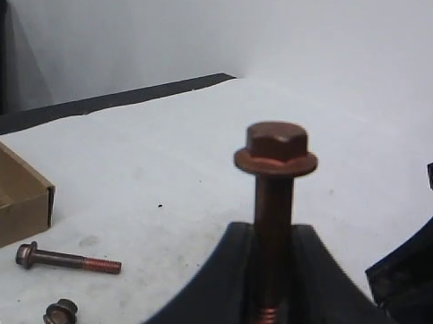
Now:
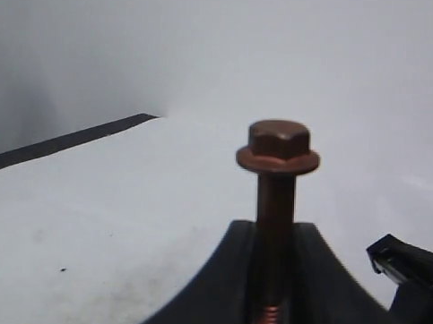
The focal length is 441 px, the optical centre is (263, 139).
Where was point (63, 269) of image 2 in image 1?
[160, 205]
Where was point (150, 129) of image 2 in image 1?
[229, 88]
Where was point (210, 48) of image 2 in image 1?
[296, 12]
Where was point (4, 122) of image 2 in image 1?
[92, 70]
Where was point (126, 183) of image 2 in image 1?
[211, 136]
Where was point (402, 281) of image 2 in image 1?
moved
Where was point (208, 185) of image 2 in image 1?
hidden
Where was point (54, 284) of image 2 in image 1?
[153, 217]
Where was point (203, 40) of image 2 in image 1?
[290, 4]
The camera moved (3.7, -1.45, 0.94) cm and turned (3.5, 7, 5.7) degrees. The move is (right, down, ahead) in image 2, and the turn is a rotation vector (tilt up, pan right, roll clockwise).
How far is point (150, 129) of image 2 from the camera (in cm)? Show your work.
Same point in image 1: (229, 88)
Lens distortion: small
Without the rotation = (229, 88) rotated by (-3.5, -7, -5.7) degrees = (171, 121)
Parallax in x = 171 − 150 = 21 px
Pixels from centre = 171 − 263 = -92 px
Depth = (focal length × move right − pixels from centre × move ahead) ÷ parallax = (441 × 3.7 − (-92) × 0.94) ÷ 21 = (1631.7 − (-86.48)) ÷ 21 = 1718.18 ÷ 21 = 81.8 cm
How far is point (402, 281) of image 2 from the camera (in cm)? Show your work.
Same point in image 1: it moved, so can't triangulate
Estimated depth ≈ 23.4 cm
